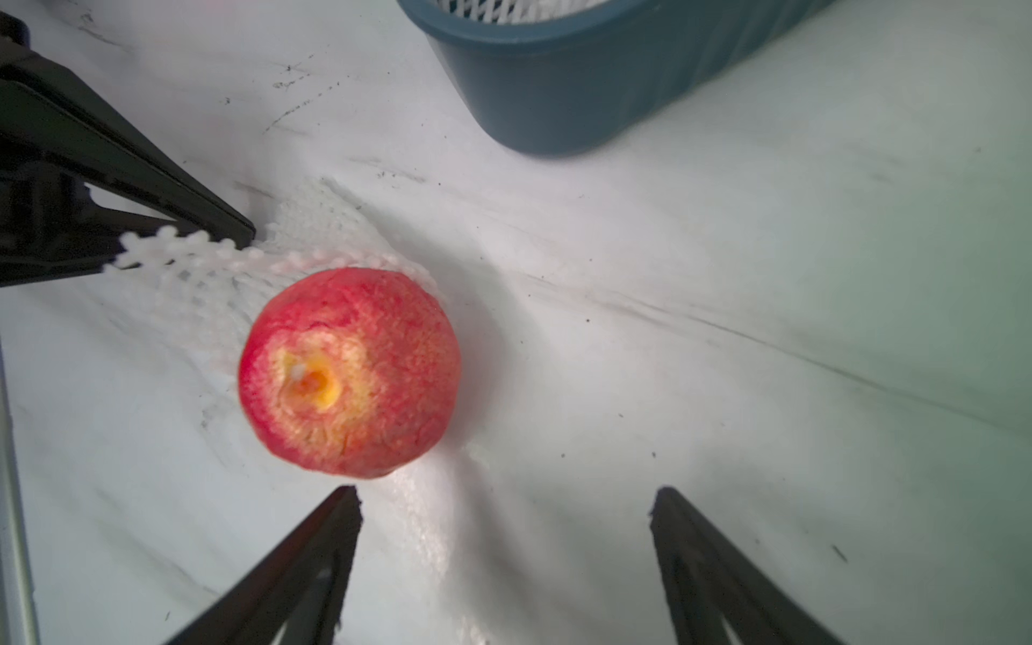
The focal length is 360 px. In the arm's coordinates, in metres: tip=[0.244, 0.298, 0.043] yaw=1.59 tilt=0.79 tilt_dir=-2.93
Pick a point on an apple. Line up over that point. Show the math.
Apple: at (349, 361)
Going straight down, the gripper lands at: (524, 496)
Error right in the picture ≈ -0.038 m
Error up in the picture ≈ 0.036 m
Picture right, in the arm's axes = (cos(yaw), sin(yaw)) = (cos(1.59), sin(1.59)) = (-0.019, 1.000)
Picture up, in the arm's axes = (-sin(yaw), cos(yaw)) = (-1.000, -0.019)
Move = error right × picture right + error up × picture up = -0.038 × (-0.019, 1.000) + 0.036 × (-1.000, -0.019) = (-0.035, -0.039) m
New position = tip + move = (0.244, 0.298) + (-0.035, -0.039) = (0.209, 0.259) m
Distance to move = √((-0.035)² + (-0.039)²) = 0.052 m
Lined up to begin with (within 0.02 m)? 0.052 ≥ 0.02, so no
